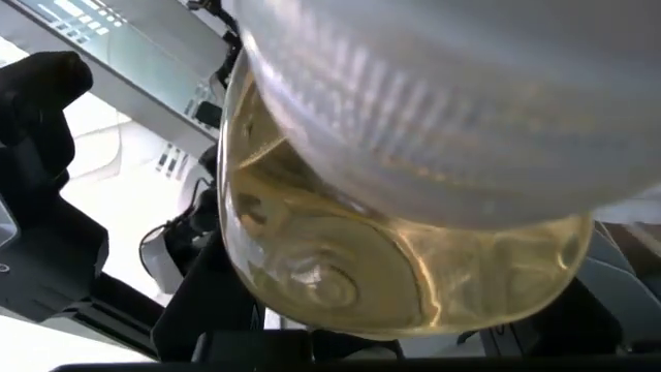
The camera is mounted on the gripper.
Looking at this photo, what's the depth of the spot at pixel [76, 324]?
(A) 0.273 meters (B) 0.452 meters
A
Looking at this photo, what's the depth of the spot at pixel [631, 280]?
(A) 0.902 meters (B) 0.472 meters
A
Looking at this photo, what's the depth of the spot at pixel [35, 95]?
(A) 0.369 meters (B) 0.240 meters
B
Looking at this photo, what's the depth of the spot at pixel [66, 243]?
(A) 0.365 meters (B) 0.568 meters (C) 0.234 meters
C
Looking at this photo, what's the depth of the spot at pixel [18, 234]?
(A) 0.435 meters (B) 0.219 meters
B
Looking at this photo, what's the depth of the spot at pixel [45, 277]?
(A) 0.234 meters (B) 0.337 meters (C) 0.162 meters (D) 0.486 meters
A
